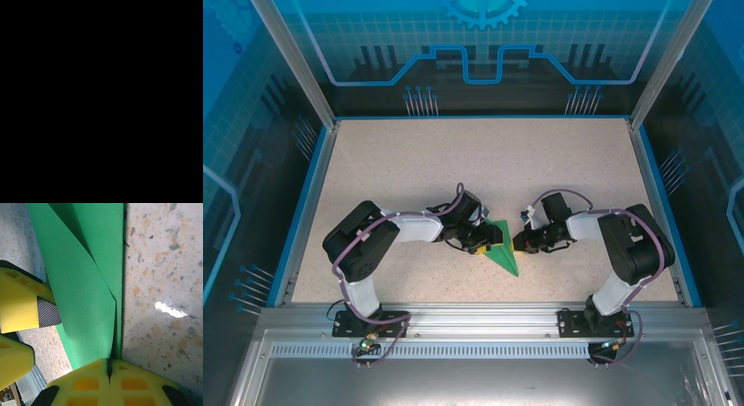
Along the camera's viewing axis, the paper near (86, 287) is 9 cm out.
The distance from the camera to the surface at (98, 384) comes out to 7 cm.
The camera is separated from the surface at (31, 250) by 16 cm.
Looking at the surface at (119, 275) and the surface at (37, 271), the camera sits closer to the surface at (119, 275).
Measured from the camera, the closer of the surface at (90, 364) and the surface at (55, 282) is the surface at (90, 364).
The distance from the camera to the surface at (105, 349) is 9 cm.
